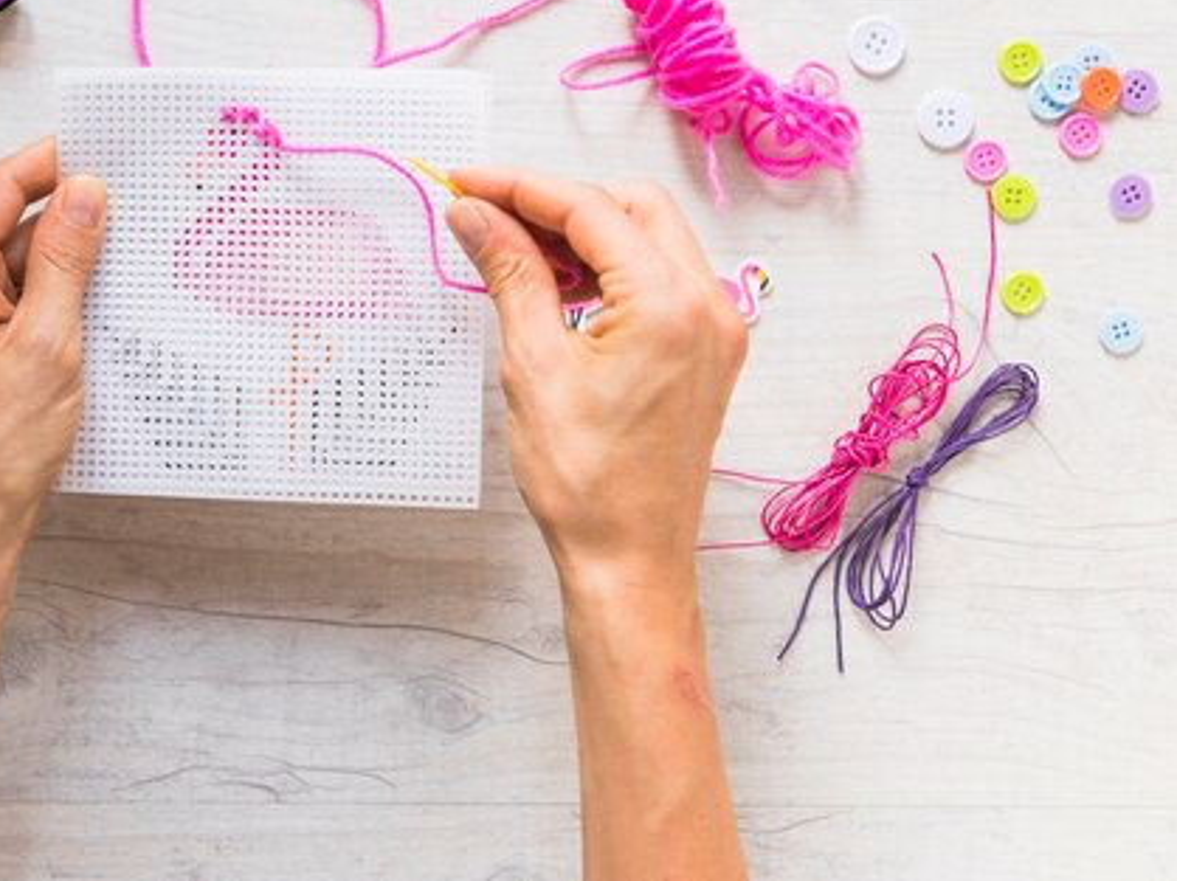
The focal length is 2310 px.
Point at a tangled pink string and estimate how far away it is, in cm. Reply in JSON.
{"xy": [654, 29], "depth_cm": 96.6}
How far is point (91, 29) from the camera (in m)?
0.987
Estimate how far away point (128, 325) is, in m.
0.923
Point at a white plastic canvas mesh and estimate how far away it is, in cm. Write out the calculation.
Pixel: (274, 288)
Edges: (218, 74), (330, 496)
Size in pixels = √((330 - 218)² + (496 - 74)²) = 437 px
Physical size ≈ 17.4 cm
Depth = focal length × physical size / size in pixels = 2310 × 17.4 / 437 = 92.0 cm
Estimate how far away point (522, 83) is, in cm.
98.4
